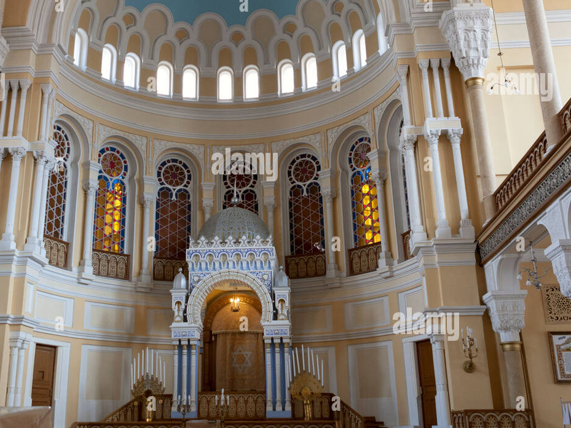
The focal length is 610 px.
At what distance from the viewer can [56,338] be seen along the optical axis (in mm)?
13769

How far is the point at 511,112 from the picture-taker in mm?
13436

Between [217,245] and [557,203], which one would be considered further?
[217,245]

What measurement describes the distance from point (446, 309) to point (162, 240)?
867 centimetres

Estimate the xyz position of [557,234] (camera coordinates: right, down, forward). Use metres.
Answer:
(3.40, 0.26, 7.93)

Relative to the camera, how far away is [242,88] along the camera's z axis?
18816mm

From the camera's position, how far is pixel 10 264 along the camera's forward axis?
1187 centimetres

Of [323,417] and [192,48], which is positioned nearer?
[323,417]

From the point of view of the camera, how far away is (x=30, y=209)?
505 inches

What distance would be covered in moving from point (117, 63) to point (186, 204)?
457 centimetres

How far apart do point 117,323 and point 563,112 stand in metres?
11.5

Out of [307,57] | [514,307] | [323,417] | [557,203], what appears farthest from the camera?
[307,57]

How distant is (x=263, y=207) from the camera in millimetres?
17610

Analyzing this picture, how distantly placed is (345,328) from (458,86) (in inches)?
254

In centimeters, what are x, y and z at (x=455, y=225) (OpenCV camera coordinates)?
(326, 22, 1208)

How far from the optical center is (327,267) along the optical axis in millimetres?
16198

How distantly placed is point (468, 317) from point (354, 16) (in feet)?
31.1

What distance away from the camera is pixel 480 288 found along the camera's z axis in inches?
455

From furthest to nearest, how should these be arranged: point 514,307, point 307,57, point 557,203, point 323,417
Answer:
point 307,57 > point 323,417 > point 514,307 > point 557,203

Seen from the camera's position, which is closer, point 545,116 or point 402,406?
point 545,116

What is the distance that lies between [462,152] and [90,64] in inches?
406

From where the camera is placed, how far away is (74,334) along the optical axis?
1428 centimetres

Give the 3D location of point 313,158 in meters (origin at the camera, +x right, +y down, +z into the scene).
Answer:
(0.80, -1.62, 17.89)
